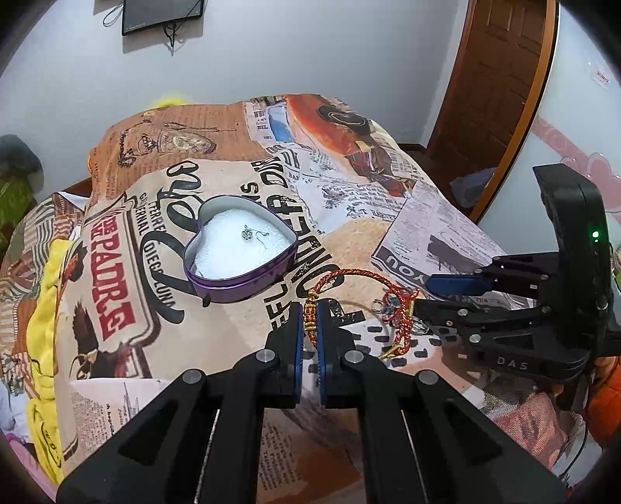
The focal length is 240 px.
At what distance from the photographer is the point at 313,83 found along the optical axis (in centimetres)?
119.1

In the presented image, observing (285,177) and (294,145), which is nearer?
(285,177)

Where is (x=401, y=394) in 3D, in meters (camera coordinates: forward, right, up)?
(0.062, 0.029, -0.047)

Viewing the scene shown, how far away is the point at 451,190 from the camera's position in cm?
151.7

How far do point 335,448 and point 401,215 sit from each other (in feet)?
0.957

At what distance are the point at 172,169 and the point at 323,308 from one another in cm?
33.8

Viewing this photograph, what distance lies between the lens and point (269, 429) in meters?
0.107

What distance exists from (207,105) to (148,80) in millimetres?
703

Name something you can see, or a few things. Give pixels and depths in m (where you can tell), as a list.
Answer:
- small silver earring (248, 233): 0.216 m
- red woven bracelet (373, 277)

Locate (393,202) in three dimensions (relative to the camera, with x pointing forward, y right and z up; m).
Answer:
(0.334, 0.122, 0.071)

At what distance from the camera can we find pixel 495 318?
112 millimetres

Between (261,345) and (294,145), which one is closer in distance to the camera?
(261,345)

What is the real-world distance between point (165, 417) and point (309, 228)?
0.239 meters

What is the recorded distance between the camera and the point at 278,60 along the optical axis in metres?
0.997

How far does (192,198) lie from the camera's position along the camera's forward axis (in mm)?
245

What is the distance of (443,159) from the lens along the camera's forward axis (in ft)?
5.836

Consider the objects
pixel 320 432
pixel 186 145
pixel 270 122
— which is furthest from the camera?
pixel 270 122

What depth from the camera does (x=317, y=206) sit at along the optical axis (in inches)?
11.68
